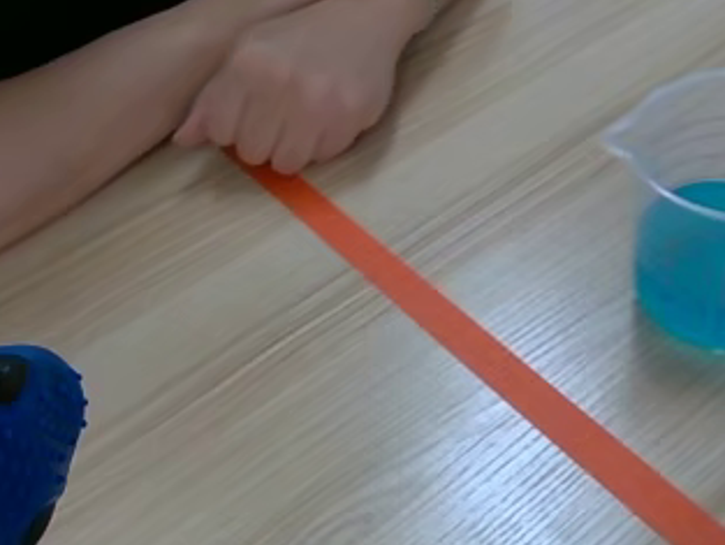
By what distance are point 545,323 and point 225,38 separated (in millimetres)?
250

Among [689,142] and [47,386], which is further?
[689,142]

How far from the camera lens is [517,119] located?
20.30 inches

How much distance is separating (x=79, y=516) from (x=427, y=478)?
146 mm

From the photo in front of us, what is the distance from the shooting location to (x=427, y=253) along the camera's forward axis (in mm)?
452

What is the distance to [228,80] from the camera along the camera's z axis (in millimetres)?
481

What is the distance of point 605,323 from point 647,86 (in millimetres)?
178

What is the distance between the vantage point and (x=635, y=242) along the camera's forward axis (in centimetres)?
37.9

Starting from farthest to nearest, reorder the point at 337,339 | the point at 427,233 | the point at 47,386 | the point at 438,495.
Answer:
the point at 427,233 → the point at 337,339 → the point at 438,495 → the point at 47,386

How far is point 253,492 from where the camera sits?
37.0 centimetres

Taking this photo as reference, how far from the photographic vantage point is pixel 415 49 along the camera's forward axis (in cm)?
57.7

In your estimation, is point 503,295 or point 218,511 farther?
point 503,295

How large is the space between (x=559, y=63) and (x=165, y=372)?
293 mm

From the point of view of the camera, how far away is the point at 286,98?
479mm

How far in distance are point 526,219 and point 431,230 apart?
0.048 meters

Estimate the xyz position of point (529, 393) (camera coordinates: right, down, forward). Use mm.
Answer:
(71, 51, 383)

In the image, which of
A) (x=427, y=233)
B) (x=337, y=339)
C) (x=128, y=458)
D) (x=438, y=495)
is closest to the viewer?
(x=438, y=495)

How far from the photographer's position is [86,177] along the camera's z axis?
50.8cm

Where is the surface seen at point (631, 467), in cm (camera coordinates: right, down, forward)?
(10.5, 7.6, 35.1)

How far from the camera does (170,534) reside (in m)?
0.362

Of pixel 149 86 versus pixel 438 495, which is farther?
pixel 149 86

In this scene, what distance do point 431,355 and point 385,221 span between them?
3.73 inches

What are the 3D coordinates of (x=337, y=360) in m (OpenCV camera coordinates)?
(-0.011, 0.040, 0.412)
